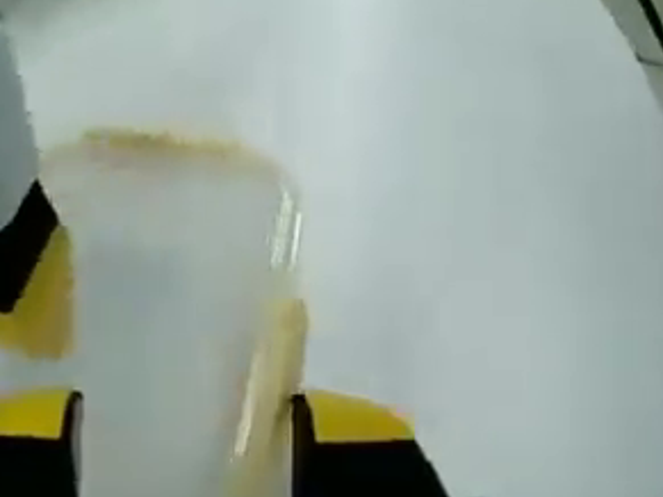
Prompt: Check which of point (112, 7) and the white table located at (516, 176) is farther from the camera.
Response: The farther one is point (112, 7).

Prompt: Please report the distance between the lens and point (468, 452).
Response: Estimated at 19.6 centimeters.

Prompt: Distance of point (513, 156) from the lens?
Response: 28.3 centimeters.

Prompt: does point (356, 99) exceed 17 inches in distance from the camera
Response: no

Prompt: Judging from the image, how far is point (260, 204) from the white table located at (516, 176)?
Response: Straight line: 15.3 centimeters.

